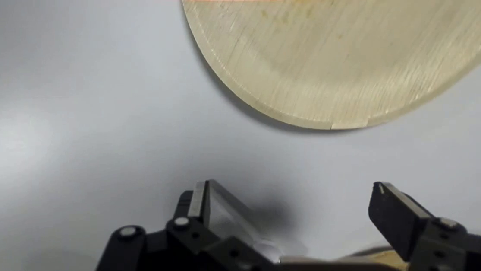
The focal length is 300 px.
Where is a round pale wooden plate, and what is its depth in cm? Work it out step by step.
Position in the image: (333, 63)
Edge pixels: (209, 64), (474, 64)
Size in pixels = 474 - 209 = 265 px
Real size ≈ 21.5 cm
Depth = focal length * real size / size in pixels = 300 * 21.5 / 265 = 24.3 cm
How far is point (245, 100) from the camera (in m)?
0.273
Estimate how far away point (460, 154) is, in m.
0.300
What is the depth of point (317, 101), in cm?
27.1
